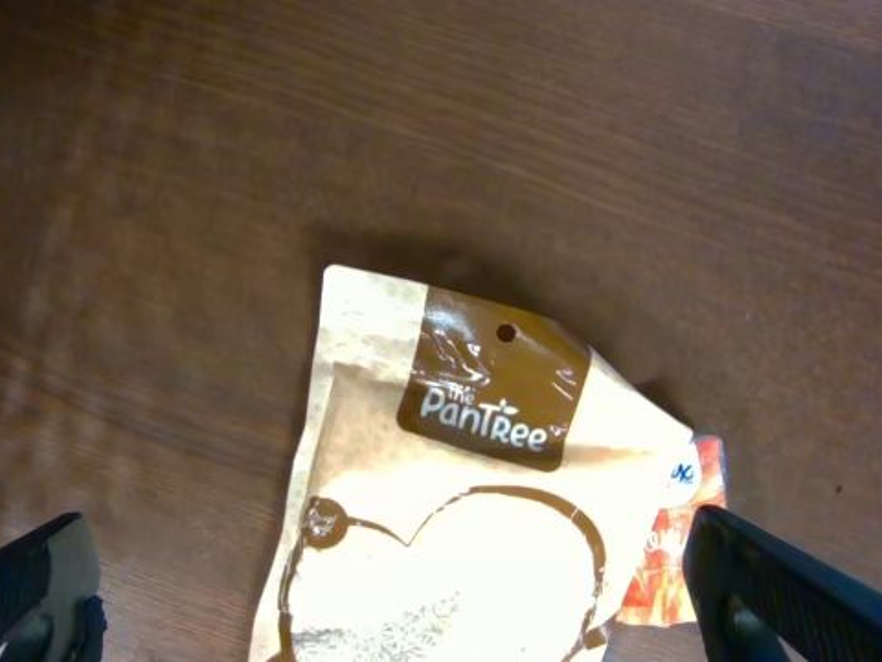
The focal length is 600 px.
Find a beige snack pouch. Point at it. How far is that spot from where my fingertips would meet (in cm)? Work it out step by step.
Where the fingertips would meet: at (388, 544), depth ≈ 9.5 cm
Beige snack pouch: at (476, 493), depth ≈ 24.6 cm
Ahead = object depth − fingertip depth = 24.6 − 9.5 = 15.1 cm
Right of the fingertips ≈ 3.5 cm
Down from the fingertips ≈ 3.2 cm
Distance = √(ahead² + right² + down²) = √(15.1² + 3.5² + 3.2²) = 15.8 cm
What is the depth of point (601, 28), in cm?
27.5
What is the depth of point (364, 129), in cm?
27.6
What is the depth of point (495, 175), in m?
0.274
